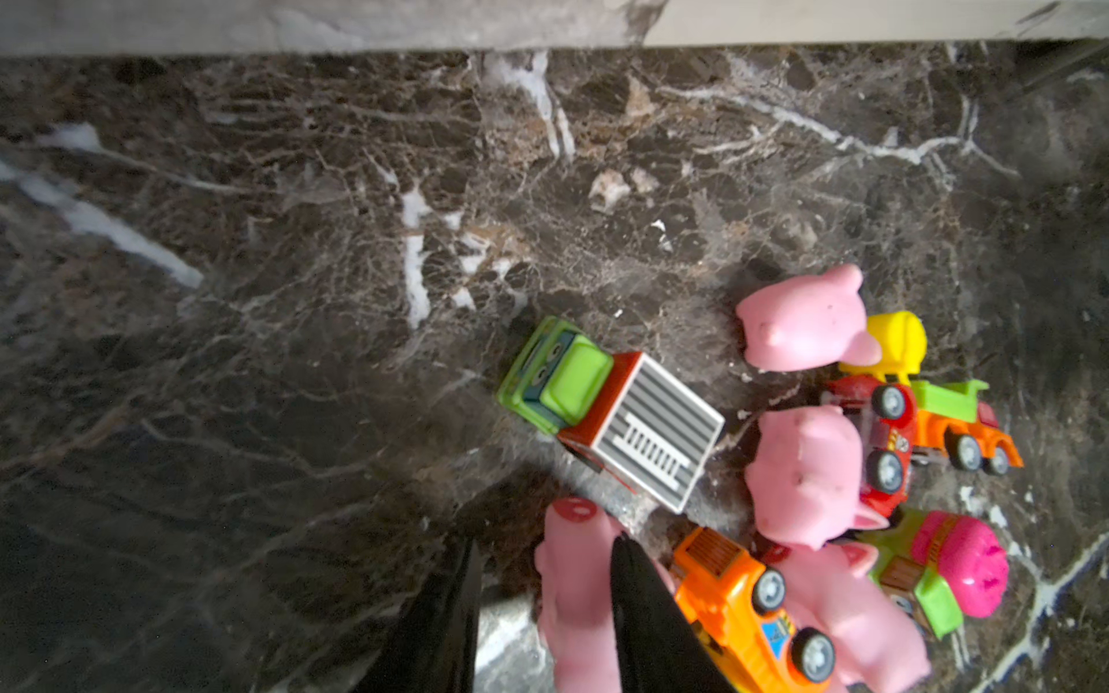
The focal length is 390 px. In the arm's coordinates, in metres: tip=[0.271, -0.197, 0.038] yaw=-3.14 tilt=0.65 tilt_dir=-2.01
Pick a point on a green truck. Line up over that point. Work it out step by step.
Green truck: at (612, 414)
Going straight down, the gripper lands at: (518, 521)
Gap right in the image ~ 0.012 m
Gap up in the image ~ 0.033 m
Image right, in the arm's axes = (cos(yaw), sin(yaw)) = (cos(-3.14), sin(-3.14)) = (-1.000, -0.002)
Image up, in the arm's axes = (-sin(yaw), cos(yaw)) = (0.002, -1.000)
Move = gap right * image right + gap up * image up = 0.012 * (-1.000, -0.002) + 0.033 * (0.002, -1.000) = (-0.012, -0.033) m
Goal = tip + move = (0.271, -0.197) + (-0.012, -0.033) = (0.259, -0.230) m
Length of the move = sqrt((-0.012)**2 + (-0.033)**2) = 0.035 m
Already lined up (within 0.02 m)? 0.035 >= 0.02, so no
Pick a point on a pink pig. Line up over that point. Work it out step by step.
Pink pig: at (577, 606)
Going straight down, the gripper lands at: (518, 521)
Gap right in the image ~ 0.007 m
Gap up in the image ~ -0.010 m
Image right, in the arm's axes = (cos(yaw), sin(yaw)) = (cos(-3.14), sin(-3.14)) = (-1.000, -0.002)
Image up, in the arm's axes = (-sin(yaw), cos(yaw)) = (0.002, -1.000)
Move = gap right * image right + gap up * image up = 0.007 * (-1.000, -0.002) + (-0.010) * (0.002, -1.000) = (-0.007, 0.010) m
Goal = tip + move = (0.271, -0.197) + (-0.007, 0.010) = (0.264, -0.187) m
Length of the move = sqrt((-0.007)**2 + 0.010**2) = 0.012 m
Already lined up (within 0.02 m)? 0.012 < 0.02, so yes
